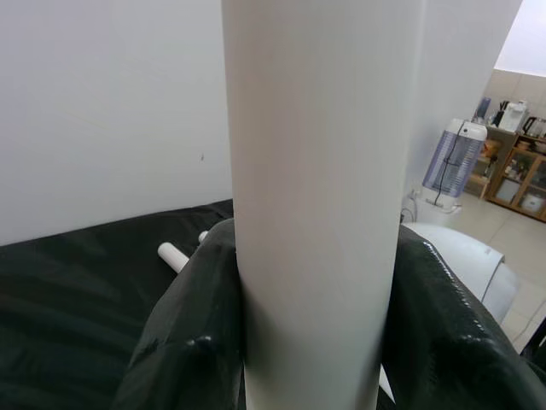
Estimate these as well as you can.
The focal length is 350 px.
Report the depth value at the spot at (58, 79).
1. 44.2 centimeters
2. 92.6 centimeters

1. 44.2 centimeters

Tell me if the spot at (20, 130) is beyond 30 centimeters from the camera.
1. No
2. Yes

2. Yes

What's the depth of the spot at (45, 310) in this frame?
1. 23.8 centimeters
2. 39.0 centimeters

2. 39.0 centimeters

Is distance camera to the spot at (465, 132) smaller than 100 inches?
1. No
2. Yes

2. Yes

